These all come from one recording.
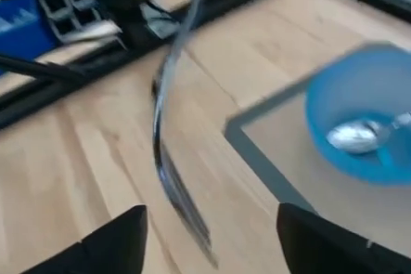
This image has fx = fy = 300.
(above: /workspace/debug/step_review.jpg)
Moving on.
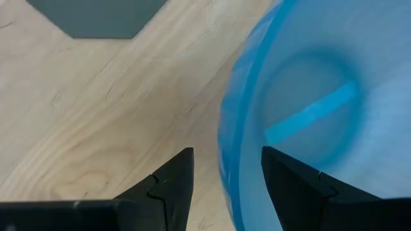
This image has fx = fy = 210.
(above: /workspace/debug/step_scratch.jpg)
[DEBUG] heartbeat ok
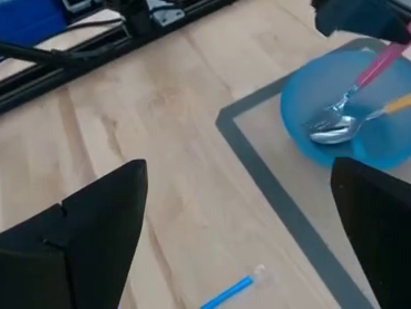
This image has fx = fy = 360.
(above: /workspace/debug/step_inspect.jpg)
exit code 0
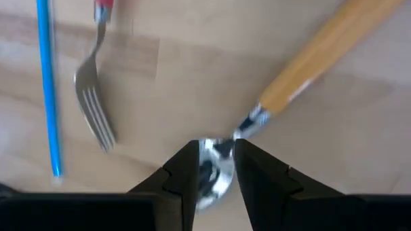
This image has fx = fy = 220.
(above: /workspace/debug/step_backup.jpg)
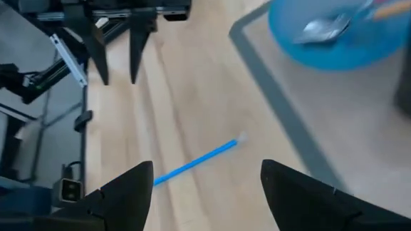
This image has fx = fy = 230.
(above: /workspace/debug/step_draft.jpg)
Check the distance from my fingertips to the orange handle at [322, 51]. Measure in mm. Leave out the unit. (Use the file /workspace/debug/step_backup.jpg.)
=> 74
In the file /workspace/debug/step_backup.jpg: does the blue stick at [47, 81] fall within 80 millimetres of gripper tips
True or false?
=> false
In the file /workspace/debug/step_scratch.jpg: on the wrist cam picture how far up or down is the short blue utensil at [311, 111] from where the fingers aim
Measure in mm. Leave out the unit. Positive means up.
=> 9
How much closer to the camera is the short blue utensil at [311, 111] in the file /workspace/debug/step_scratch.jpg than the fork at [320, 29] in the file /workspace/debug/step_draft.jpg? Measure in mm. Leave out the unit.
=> 177
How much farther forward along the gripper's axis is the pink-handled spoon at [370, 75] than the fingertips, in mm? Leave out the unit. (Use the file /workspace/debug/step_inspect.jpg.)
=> 323
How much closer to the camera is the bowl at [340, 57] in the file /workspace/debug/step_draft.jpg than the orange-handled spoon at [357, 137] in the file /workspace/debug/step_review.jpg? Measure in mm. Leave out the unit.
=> 89
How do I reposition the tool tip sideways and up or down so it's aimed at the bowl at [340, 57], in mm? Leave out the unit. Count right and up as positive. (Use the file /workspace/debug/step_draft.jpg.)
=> [169, 42]
